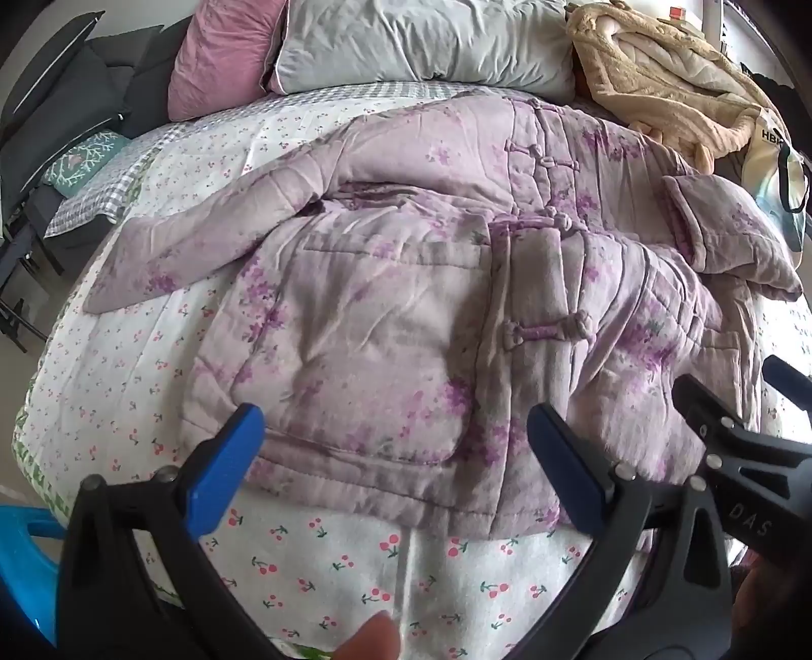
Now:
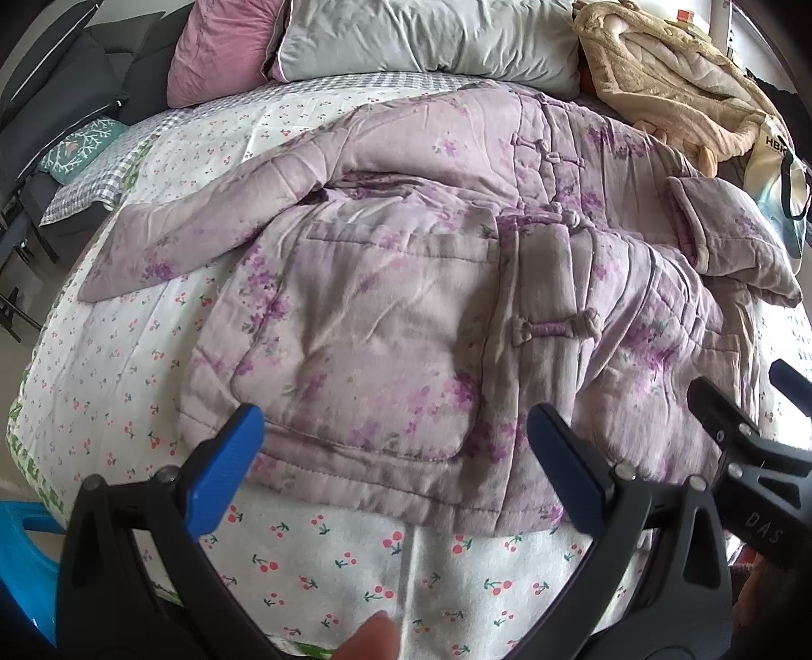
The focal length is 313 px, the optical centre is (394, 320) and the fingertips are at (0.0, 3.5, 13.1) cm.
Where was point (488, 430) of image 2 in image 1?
[481, 433]
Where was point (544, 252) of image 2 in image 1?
[535, 256]
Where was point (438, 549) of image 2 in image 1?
[434, 552]
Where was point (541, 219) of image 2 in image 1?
[533, 224]
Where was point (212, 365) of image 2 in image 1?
[214, 373]
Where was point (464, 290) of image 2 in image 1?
[457, 297]
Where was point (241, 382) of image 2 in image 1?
[241, 389]
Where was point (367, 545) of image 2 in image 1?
[363, 548]
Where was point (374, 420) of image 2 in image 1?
[368, 424]
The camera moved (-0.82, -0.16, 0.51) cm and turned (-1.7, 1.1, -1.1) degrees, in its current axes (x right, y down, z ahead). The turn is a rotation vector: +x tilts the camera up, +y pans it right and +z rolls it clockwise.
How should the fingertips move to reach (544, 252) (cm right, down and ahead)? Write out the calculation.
In image 1: (535, 256)
Lens distortion: too large to triangulate
Depth ≈ 19.8 cm
Right of the camera ≈ 10.6 cm
Down from the camera ≈ -4.8 cm
Offset = (right, down, depth) - fingertips = (10.6, -4.8, 19.8) - (0.0, 3.5, 13.1) = (10.6, -8.3, 6.7) cm
Would closing now pinch that exact spot? no
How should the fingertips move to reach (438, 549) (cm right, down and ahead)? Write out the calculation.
In image 1: (434, 552)
Lens distortion: too large to triangulate
Depth ≈ 15.9 cm
Right of the camera ≈ 2.9 cm
Down from the camera ≈ 14.6 cm
Offset = (right, down, depth) - fingertips = (2.9, 14.6, 15.9) - (0.0, 3.5, 13.1) = (2.9, 11.1, 2.8) cm
Would closing now pinch that exact spot? no
